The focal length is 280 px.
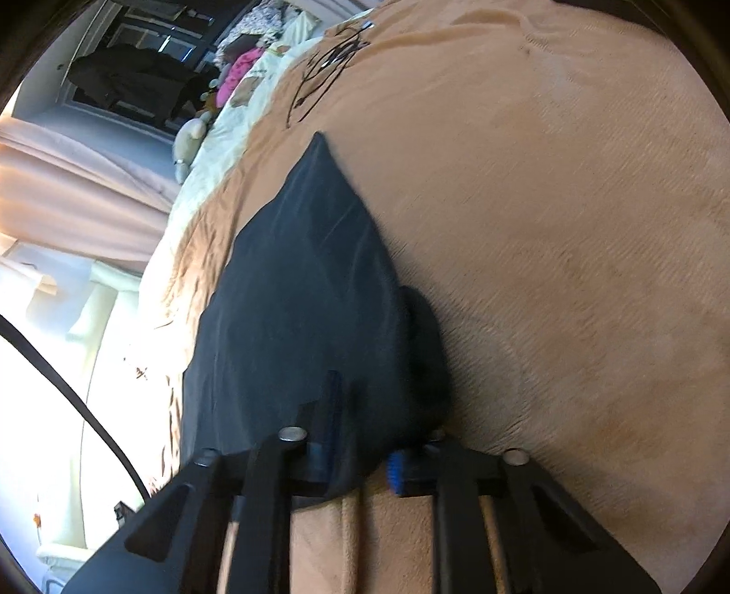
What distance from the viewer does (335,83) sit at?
38.5 centimetres

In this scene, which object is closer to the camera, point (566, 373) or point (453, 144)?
point (566, 373)

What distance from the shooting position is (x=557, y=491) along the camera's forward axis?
4.9cm

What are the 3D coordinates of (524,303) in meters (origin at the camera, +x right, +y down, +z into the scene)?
(0.071, 0.002, 0.117)

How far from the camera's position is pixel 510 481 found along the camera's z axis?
5.5cm

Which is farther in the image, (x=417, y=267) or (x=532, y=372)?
(x=417, y=267)

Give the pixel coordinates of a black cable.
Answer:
(73, 396)

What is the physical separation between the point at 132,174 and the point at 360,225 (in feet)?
4.94

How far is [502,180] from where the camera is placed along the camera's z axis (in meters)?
0.14

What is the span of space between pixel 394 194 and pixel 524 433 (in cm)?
17.5

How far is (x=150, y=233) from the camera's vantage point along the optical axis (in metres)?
1.29

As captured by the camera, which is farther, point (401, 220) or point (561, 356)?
point (401, 220)

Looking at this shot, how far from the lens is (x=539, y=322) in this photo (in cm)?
10.8

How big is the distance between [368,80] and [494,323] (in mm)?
348

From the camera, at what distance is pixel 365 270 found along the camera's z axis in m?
0.18

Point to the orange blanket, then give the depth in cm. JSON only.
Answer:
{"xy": [549, 228], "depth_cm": 11.5}

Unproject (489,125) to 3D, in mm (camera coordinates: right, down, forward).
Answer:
(84, -117, 160)

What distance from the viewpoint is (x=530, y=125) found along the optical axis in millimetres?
135

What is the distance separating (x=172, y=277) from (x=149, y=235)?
0.65 meters
